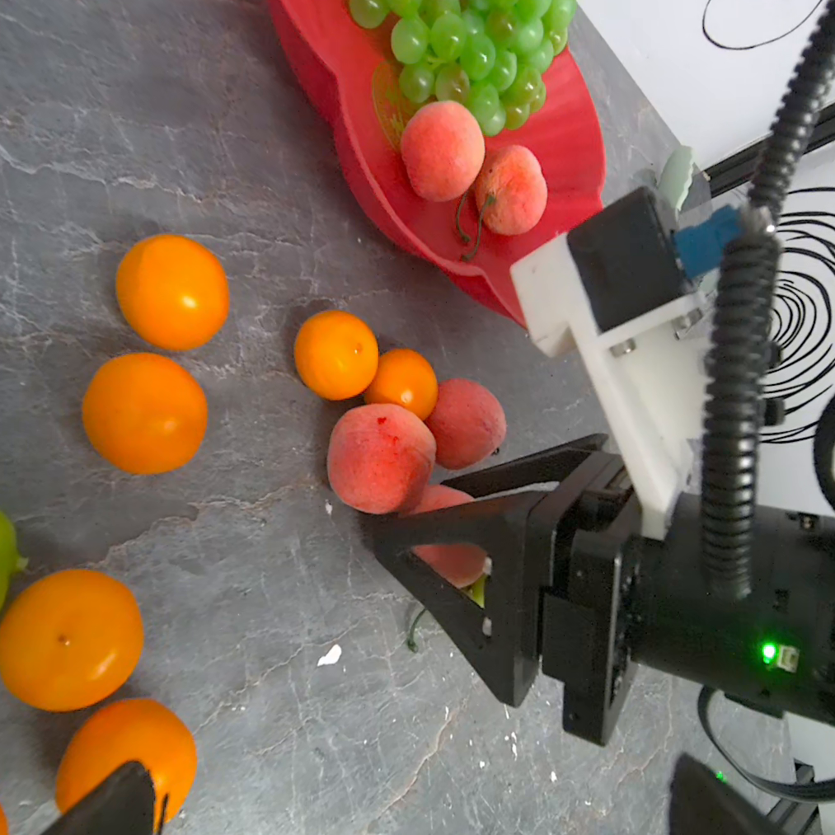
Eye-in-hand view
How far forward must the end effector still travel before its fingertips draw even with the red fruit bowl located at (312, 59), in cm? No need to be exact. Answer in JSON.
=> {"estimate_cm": 17}
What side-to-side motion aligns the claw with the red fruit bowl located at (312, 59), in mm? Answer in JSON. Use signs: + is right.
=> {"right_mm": -35}
